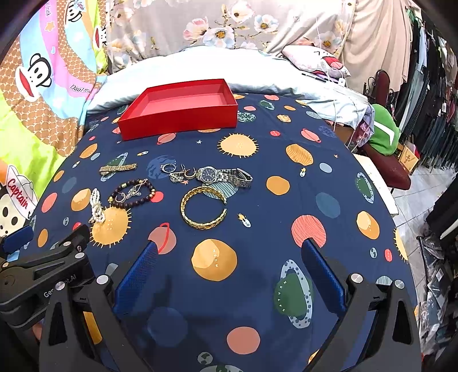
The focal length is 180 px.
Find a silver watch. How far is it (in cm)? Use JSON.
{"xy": [236, 176], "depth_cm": 24.3}
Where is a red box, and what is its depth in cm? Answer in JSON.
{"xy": [213, 100], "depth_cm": 44.6}
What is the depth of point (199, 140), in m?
0.309
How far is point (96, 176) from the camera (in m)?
0.250
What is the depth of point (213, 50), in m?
0.911
